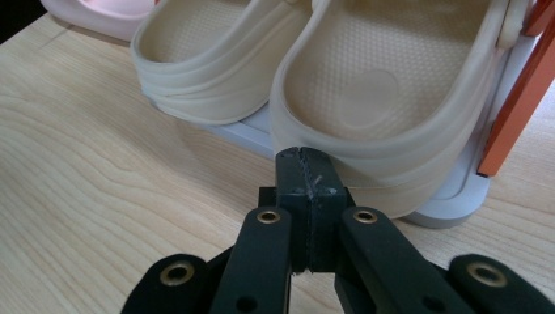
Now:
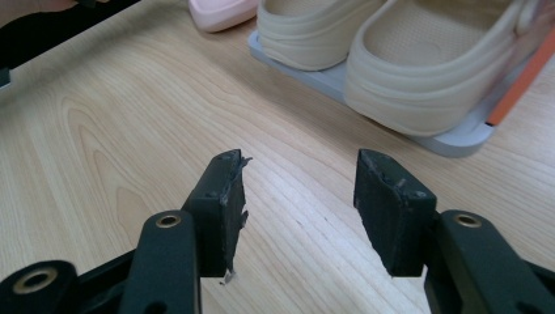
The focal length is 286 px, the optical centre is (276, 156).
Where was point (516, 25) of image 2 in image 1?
[499, 37]
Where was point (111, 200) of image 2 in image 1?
out of view
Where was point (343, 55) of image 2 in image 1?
[266, 96]
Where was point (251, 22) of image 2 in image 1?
hidden
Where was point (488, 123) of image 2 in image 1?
[482, 174]
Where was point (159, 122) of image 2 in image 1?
[27, 235]
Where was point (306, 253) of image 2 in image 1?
out of view
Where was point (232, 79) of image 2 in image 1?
[128, 146]
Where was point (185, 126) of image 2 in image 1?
[66, 236]
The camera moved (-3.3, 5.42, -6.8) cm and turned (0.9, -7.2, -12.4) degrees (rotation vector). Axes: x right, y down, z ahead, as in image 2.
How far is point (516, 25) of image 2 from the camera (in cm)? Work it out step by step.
Same point in image 1: (499, 37)
Lens distortion: small
With the camera's turn undone = (499, 37) rotated by (-0.9, 7.2, 12.4) degrees = (585, 89)
Disparity in x = 585 - 516 = 69 px
Pixels from centre = 585 - 276 = 309 px
Depth = (focal length · move right - pixels from centre · move ahead) / disparity = (286 · (-3.3) - 309 · (-6.8)) / 69 = (-943.8 - (-2101.2)) / 69 = 1157.4 / 69 = 16.8 cm
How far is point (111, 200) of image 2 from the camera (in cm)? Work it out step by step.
Same point in image 1: out of view, so can't triangulate
Depth ≈ 22.6 cm
